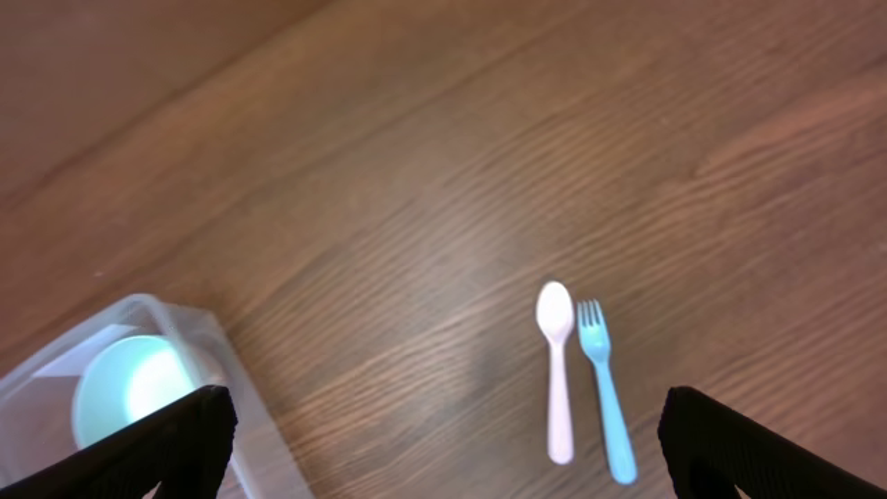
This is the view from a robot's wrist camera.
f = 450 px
Q: How much left-right adjustment before the fingers are lined up with the white spoon at <556, 304>? Reply in plain English.
A: Something like 10.5 cm right.
Q: Measure the sideways offset of the blue fork at <592, 326> from the jaws. Reply in plain English.
A: 13.7 cm right, roughly.
Q: How far is it, along the gripper's heading, from the fingertips to the white spoon at <556, 304>? Reply in plain English.
A: About 28.3 cm.
Q: Robot self-check: advance 60 cm in gripper direction; still short of the blue fork at <592, 326>? Return a boolean.
A: false
